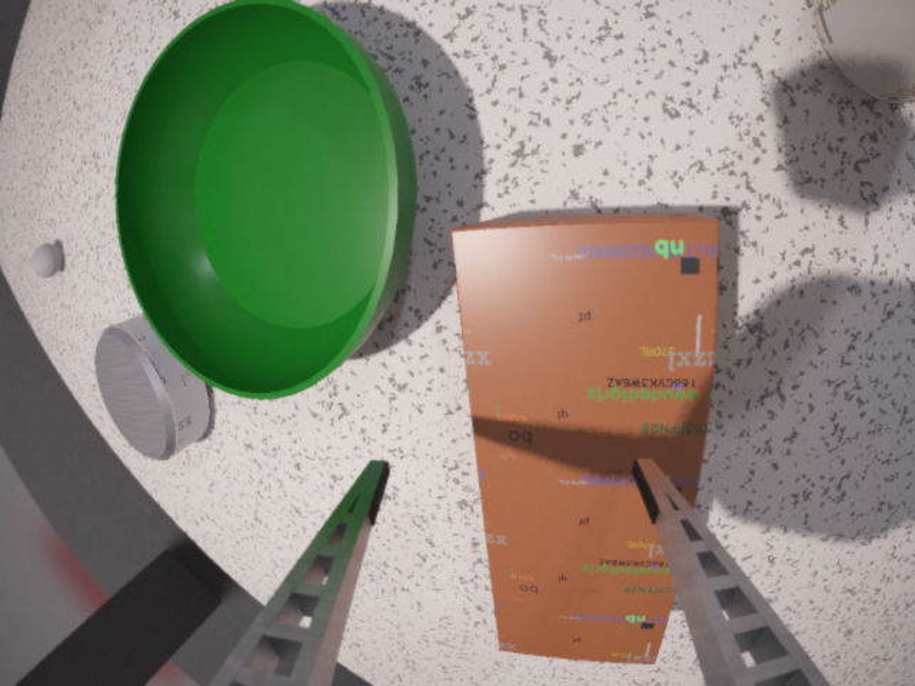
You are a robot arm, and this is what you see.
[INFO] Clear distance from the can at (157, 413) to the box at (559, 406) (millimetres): 168 mm
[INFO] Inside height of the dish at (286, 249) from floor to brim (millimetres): 37 mm
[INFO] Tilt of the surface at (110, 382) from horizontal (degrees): 0 degrees
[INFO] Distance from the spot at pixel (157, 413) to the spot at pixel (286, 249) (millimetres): 120 mm
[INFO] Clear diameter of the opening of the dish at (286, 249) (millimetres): 142 mm
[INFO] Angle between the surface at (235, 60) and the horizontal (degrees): 58 degrees
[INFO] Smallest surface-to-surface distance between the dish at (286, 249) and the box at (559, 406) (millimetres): 14 mm
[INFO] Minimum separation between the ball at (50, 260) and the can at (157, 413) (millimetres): 109 mm
